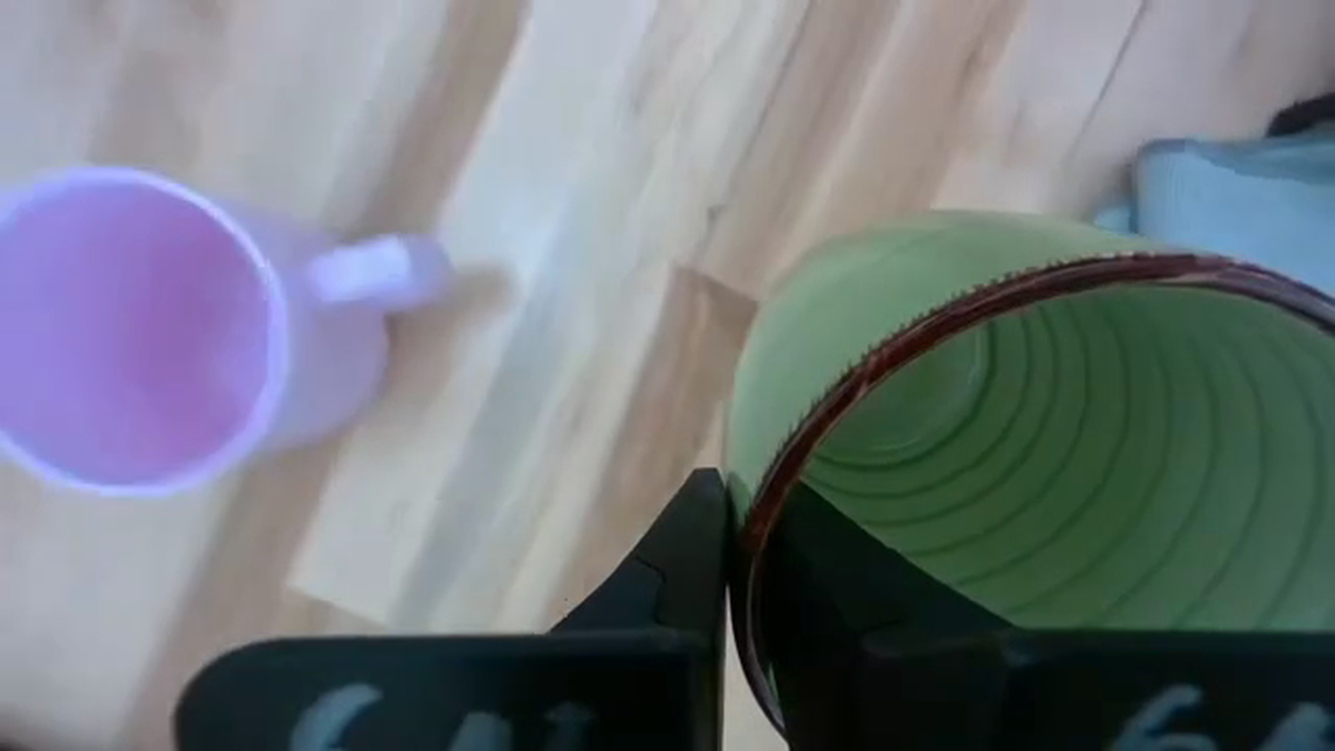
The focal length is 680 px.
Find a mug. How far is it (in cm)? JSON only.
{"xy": [192, 311], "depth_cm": 23.7}
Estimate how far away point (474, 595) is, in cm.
27.8
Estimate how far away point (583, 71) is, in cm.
26.5
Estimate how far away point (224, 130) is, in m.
0.26
